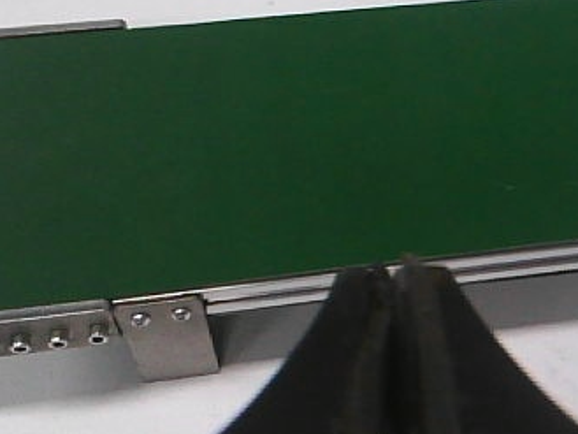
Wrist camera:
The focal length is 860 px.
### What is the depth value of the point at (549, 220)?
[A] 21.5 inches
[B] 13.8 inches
[B]

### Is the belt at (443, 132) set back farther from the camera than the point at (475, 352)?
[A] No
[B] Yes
[B]

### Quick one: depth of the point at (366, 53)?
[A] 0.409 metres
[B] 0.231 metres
[A]

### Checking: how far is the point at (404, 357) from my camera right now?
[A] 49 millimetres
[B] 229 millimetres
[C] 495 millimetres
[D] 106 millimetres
[D]

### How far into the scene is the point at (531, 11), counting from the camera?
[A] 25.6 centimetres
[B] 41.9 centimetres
[B]

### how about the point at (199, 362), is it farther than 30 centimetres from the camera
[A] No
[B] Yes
[B]

